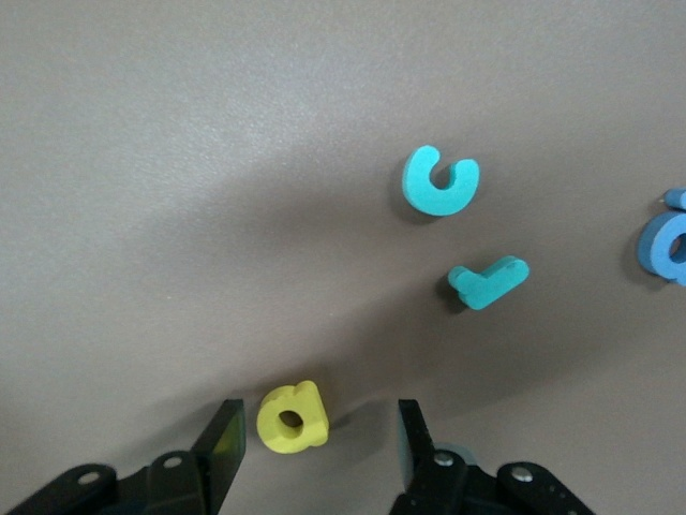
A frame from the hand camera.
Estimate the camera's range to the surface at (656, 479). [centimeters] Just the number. 17.7
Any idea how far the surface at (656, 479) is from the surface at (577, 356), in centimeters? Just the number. 7.0
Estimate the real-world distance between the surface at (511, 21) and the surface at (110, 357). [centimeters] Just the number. 18.6
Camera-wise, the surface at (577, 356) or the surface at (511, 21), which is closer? surface at (511, 21)
